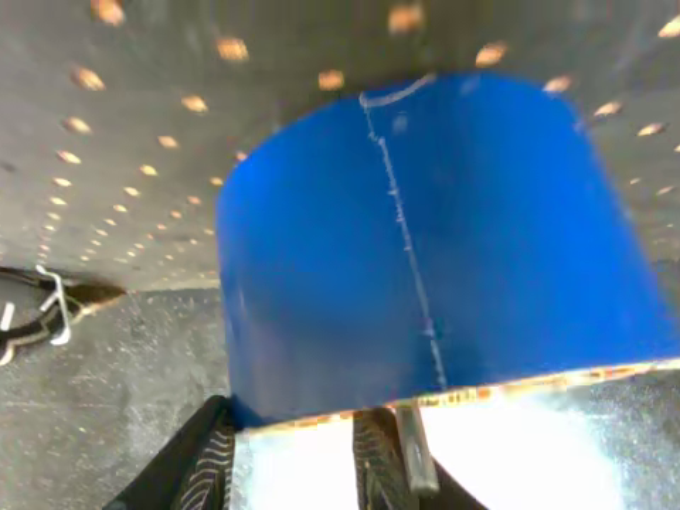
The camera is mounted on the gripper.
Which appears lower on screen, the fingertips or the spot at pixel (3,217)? The fingertips
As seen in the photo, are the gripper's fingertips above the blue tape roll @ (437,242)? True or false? False
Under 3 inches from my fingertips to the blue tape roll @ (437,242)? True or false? True
